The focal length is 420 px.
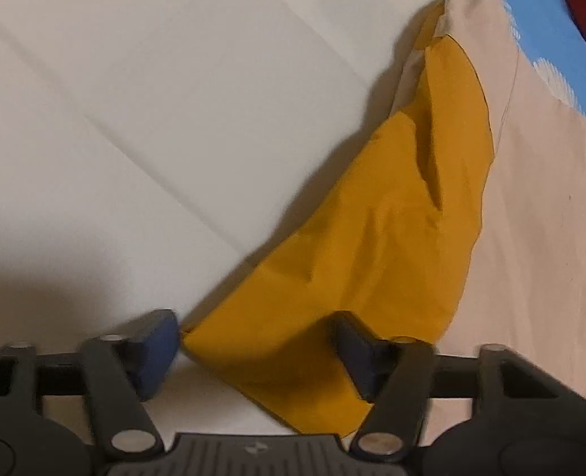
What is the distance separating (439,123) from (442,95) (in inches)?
0.72

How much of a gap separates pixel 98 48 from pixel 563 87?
1.992 ft

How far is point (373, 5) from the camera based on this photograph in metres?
0.28

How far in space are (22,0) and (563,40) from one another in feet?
2.50

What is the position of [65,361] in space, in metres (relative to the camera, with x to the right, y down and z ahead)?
(-0.054, 0.030, 0.086)

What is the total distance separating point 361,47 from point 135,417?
26.5 centimetres

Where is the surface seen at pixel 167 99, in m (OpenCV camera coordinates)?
(-0.059, -0.065, 0.184)

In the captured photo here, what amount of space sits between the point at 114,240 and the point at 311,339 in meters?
0.09

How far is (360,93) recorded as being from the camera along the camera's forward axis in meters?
0.25

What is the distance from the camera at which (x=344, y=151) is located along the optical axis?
0.24 meters

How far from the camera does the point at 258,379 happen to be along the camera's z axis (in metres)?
0.17

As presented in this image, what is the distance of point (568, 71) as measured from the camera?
52.9 cm

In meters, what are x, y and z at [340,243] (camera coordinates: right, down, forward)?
(0.020, 0.002, 0.177)

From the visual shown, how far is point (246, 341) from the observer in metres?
0.17

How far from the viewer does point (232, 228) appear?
19.4cm

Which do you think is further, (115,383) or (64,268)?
(64,268)

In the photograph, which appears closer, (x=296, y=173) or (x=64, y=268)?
(x=64, y=268)

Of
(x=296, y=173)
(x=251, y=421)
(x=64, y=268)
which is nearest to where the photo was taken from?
(x=64, y=268)

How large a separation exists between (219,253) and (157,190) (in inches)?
1.58

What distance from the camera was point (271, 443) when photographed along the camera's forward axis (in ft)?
0.20

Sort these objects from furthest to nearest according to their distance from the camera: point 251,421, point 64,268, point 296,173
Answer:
1. point 296,173
2. point 251,421
3. point 64,268

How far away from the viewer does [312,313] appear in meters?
0.17

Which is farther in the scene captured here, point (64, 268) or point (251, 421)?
point (251, 421)
